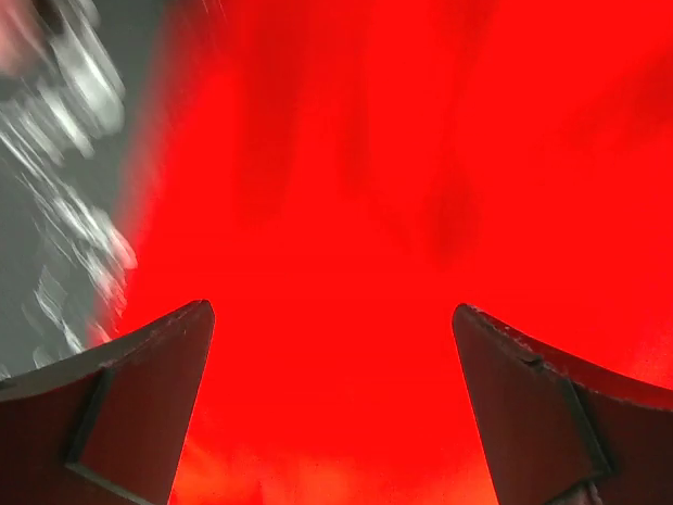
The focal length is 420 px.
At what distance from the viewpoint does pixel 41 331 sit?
23.7cm

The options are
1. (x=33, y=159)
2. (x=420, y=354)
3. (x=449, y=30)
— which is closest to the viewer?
(x=449, y=30)

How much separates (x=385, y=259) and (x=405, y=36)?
3.79 inches

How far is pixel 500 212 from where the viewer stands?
0.192m

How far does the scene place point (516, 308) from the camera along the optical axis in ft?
0.707

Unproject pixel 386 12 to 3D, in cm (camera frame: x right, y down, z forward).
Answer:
(1.9, -8.9, 15.7)

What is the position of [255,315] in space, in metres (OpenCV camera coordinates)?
(-0.043, 0.033, 0.224)

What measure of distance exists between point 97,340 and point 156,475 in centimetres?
16.2

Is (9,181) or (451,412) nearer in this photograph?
(9,181)

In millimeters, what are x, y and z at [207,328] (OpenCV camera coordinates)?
(-44, 26, 145)

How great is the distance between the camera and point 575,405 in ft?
0.246

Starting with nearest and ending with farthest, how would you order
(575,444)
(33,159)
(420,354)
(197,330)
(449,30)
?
1. (575,444)
2. (197,330)
3. (449,30)
4. (33,159)
5. (420,354)

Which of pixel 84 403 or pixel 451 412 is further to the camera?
pixel 451 412

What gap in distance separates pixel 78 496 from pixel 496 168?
178mm

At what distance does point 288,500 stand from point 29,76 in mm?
292

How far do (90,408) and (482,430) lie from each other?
0.103 meters

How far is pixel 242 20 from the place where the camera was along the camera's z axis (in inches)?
6.34

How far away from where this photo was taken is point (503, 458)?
0.107 m

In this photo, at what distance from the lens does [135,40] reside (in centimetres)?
16.7

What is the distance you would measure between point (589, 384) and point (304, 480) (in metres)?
0.255

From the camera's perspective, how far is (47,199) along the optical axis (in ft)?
0.656

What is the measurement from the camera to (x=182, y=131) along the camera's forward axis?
0.182 metres

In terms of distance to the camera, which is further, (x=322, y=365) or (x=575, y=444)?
(x=322, y=365)
